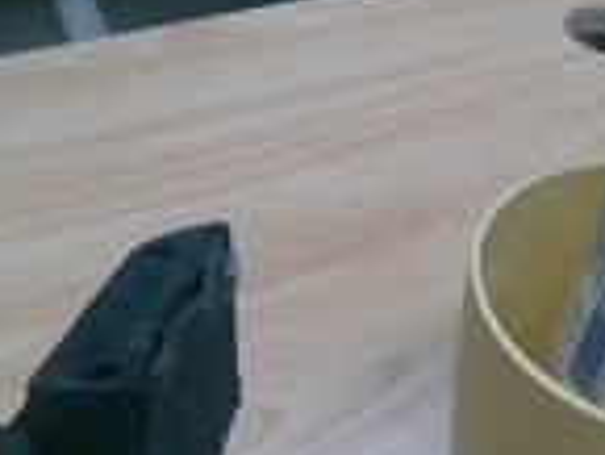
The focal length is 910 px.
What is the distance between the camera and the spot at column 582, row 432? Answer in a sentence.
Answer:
It's about 175 mm away.
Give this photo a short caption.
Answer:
Dark gripper finger and yellow container on a wooden table
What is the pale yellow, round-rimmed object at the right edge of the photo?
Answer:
It is an open cylindrical container, like a cup or pot.
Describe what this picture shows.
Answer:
A dark, worn gripper finger reaches in over a light wood-grain tabletop, with a pale yellow round container holding a white and blue item on the right.
